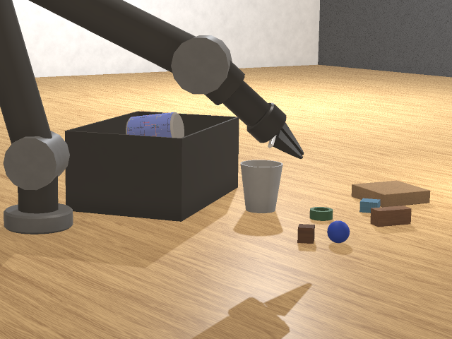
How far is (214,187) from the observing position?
2.122 meters

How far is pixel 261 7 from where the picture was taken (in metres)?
6.083

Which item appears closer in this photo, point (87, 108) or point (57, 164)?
point (57, 164)

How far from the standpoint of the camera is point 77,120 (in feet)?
11.297

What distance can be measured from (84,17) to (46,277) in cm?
49.0

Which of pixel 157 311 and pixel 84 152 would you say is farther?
pixel 84 152

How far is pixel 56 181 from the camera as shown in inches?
72.99

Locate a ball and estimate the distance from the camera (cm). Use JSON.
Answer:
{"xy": [338, 232], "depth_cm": 176.7}

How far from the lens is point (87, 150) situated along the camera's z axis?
1977 mm

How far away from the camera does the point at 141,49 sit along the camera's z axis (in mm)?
1725

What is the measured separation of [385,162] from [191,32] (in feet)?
10.692

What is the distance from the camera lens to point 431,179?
2433 millimetres

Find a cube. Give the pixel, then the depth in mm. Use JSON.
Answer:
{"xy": [306, 234], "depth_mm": 1780}

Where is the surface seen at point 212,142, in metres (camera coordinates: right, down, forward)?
(-0.029, -0.059, 2.090)

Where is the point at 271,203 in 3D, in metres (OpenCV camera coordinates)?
(0.096, 0.071, 2.025)

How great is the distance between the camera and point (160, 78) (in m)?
5.239

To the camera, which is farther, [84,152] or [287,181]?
[287,181]

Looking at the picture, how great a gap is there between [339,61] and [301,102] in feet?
7.402

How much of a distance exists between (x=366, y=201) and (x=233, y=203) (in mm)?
293
